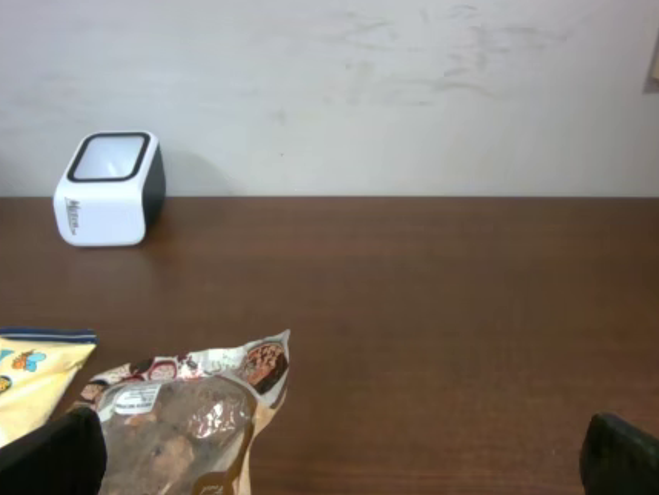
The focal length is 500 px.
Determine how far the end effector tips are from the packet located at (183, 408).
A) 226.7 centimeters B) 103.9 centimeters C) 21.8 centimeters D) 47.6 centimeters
C
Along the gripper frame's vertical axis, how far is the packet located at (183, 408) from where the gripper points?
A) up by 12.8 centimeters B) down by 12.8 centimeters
B
